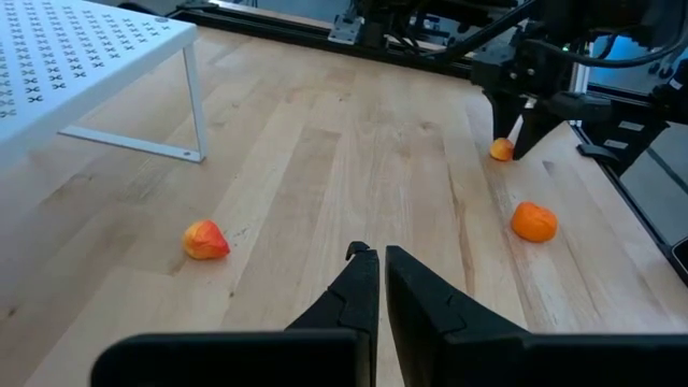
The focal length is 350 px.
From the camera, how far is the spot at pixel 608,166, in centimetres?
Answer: around 50.3cm
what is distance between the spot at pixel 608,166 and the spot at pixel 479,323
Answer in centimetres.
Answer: around 57.4cm
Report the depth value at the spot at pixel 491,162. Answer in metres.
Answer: around 0.456m
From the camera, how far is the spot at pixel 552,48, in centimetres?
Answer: around 36.4cm
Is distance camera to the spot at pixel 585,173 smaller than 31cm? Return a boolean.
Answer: false
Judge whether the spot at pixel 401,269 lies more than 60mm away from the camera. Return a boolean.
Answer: true
